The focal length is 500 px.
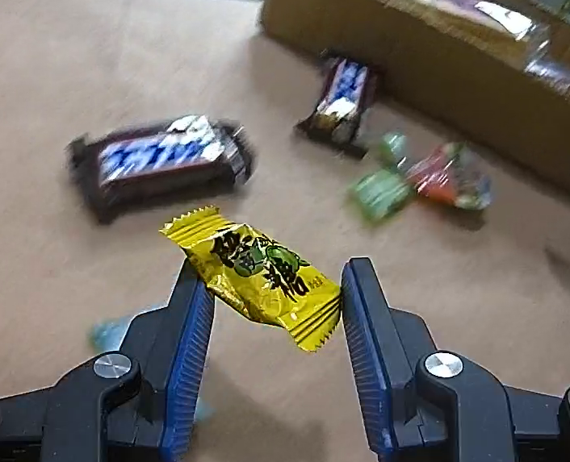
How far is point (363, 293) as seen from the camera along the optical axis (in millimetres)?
105

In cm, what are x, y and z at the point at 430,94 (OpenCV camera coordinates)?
(9.0, -8.2, 28.8)

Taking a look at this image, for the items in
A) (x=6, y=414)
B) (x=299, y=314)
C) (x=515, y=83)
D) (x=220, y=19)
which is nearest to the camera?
(x=6, y=414)

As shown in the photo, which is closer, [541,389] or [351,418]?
[351,418]

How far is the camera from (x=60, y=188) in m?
0.193

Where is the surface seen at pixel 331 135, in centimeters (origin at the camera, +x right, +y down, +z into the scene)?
(2.4, -4.9, 25.3)

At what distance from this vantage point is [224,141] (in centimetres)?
21.8

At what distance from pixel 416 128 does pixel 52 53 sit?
8.60 inches

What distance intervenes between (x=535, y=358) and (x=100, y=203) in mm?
204

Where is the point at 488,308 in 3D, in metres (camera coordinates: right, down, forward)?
(0.095, 0.039, 0.220)

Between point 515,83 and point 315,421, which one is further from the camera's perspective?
point 515,83

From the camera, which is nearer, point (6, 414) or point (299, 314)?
point (6, 414)

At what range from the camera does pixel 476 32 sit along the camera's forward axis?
0.297 m

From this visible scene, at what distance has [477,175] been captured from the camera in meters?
0.254

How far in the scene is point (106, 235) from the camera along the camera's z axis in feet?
0.616

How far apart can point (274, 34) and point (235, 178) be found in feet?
0.452

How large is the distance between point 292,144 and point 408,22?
9.8 centimetres

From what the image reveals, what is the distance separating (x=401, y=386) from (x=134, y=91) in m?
0.211

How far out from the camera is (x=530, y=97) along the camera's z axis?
25.7 cm

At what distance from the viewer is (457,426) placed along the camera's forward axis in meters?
0.068

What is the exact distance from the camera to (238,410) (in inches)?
6.33

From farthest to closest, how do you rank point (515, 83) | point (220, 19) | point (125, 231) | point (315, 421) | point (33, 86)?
point (220, 19) > point (515, 83) > point (33, 86) > point (125, 231) > point (315, 421)

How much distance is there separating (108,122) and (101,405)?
0.179 m
